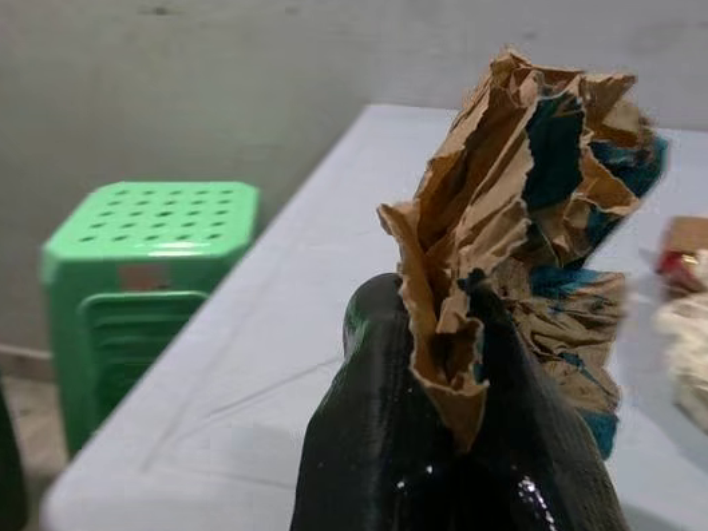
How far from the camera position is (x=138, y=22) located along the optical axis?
0.86 m

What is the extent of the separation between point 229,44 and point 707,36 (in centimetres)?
76.8

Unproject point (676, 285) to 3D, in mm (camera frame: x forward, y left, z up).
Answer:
(332, -205, -13)

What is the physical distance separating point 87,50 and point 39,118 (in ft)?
0.52

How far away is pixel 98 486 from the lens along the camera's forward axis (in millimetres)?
217

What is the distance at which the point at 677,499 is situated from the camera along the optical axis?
0.21 m

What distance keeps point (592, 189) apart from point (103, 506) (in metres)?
0.21

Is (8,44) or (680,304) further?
(8,44)

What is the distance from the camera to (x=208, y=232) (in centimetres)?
74.9

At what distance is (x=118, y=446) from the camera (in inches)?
9.21

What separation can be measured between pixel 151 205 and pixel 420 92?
0.45m

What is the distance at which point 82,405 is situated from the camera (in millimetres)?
769

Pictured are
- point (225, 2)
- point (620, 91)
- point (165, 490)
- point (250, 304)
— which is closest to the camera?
point (620, 91)

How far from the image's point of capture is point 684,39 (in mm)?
838

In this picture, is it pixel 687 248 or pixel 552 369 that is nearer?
pixel 552 369

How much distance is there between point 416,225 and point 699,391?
8.49 inches

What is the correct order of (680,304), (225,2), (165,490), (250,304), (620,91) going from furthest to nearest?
1. (225,2)
2. (250,304)
3. (680,304)
4. (165,490)
5. (620,91)

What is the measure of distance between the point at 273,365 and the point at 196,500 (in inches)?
3.22

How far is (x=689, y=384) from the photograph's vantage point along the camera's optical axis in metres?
0.24

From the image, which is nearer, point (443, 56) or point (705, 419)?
point (705, 419)

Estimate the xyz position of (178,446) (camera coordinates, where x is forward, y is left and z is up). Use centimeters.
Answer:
(23.4, 7.4, -7.7)

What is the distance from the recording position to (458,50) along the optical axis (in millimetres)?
843

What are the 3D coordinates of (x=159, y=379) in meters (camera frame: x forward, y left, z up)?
(0.271, 0.094, -0.056)
